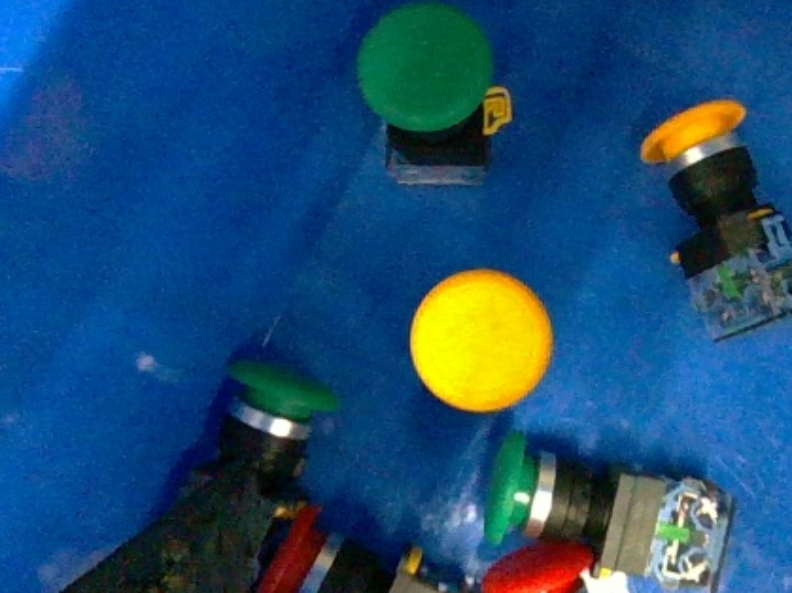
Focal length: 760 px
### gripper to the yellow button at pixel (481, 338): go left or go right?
Left for the yellow button at pixel (481, 338).

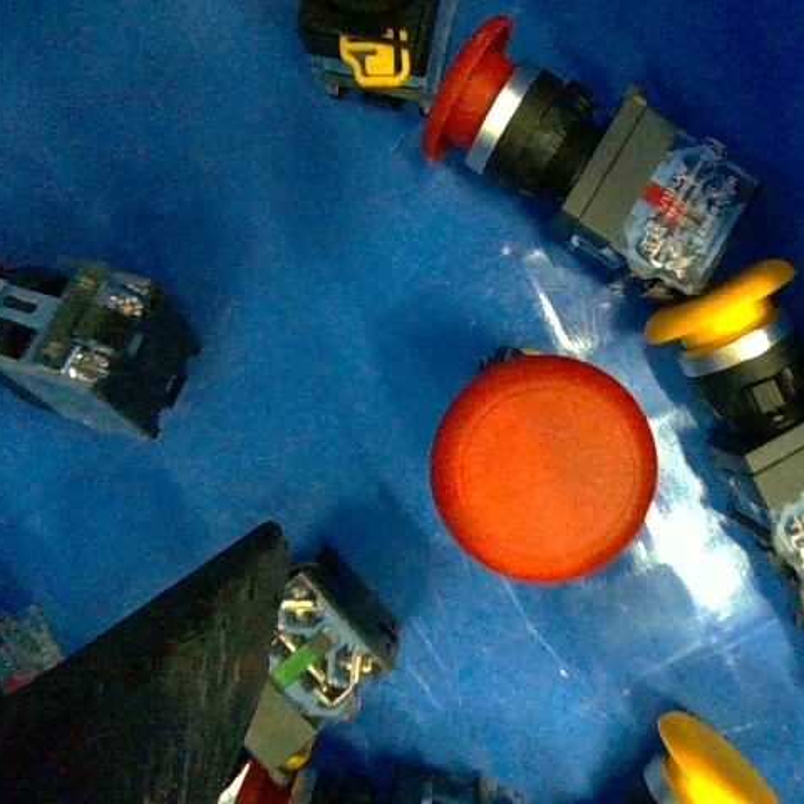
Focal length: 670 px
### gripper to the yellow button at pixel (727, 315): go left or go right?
Right for the yellow button at pixel (727, 315).

